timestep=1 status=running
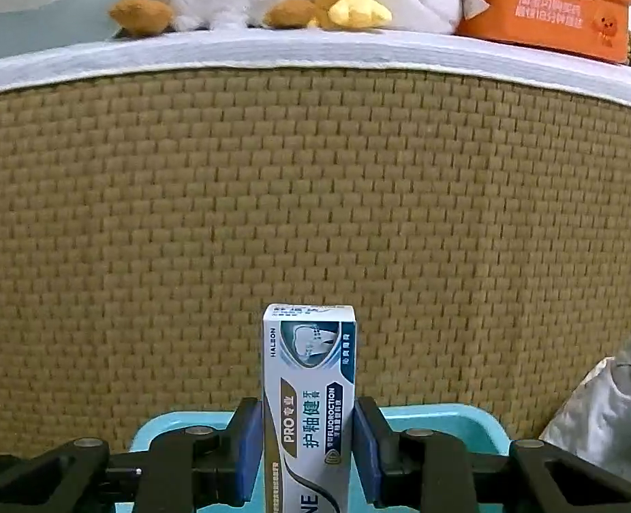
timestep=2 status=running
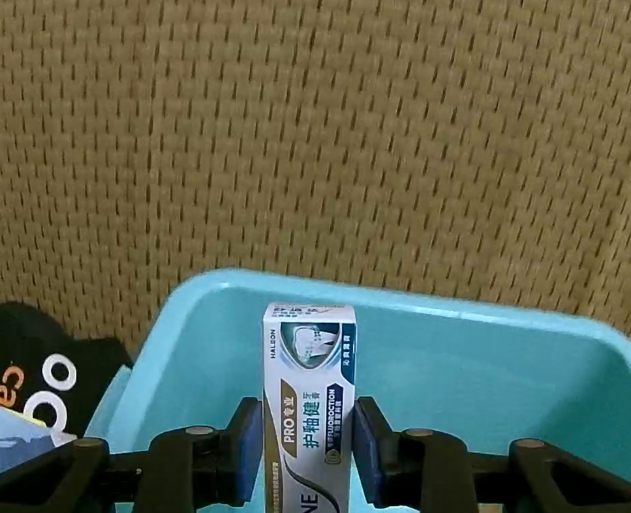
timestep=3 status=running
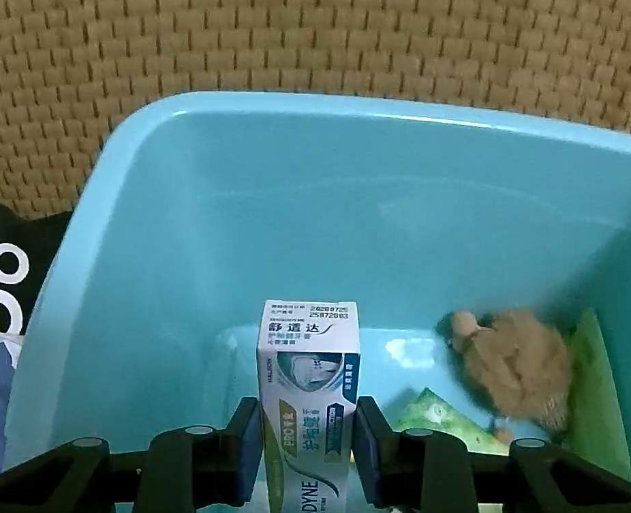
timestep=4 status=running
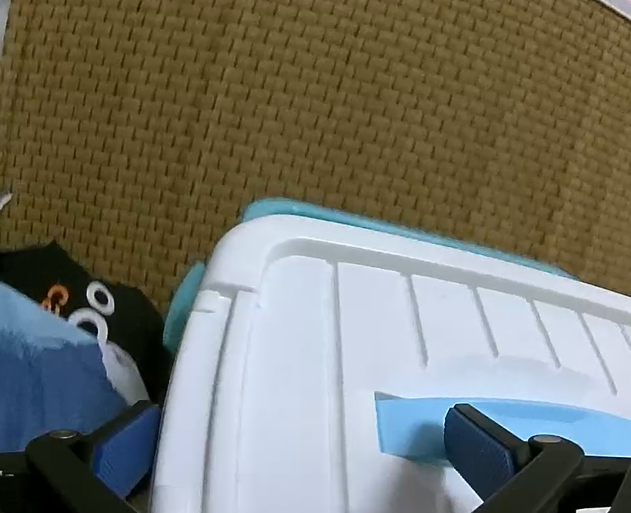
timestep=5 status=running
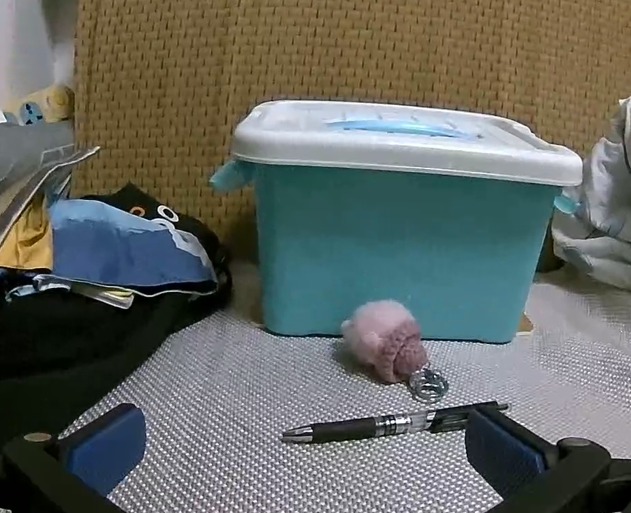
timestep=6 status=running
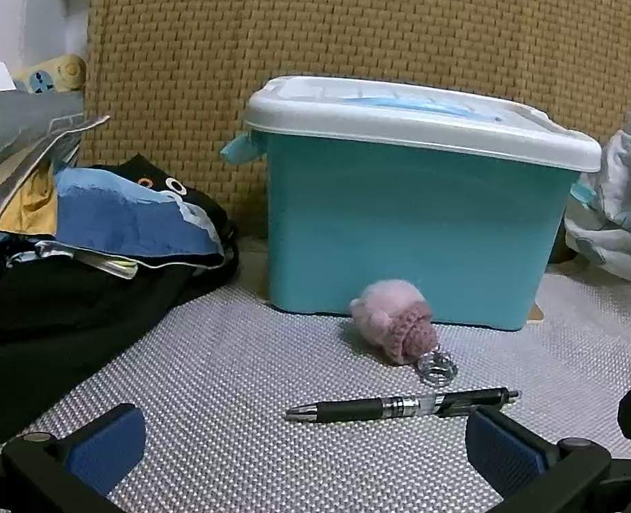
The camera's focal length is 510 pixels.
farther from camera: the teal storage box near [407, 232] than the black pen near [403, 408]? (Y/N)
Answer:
Y
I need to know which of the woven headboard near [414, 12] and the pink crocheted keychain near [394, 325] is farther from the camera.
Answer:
woven headboard
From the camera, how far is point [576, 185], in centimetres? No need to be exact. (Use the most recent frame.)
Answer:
38
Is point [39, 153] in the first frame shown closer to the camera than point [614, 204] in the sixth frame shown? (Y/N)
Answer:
Y
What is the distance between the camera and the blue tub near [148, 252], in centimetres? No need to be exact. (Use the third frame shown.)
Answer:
19
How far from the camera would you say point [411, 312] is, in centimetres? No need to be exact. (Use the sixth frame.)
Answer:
32
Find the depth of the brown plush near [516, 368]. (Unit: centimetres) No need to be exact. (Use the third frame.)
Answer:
26
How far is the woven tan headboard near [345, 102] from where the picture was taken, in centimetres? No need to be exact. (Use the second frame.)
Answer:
30
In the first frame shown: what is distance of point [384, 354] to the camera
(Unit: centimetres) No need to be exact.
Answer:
45
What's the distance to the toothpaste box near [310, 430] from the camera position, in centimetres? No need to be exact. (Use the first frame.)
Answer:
14
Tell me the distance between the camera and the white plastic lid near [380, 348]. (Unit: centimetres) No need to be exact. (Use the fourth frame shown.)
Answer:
18
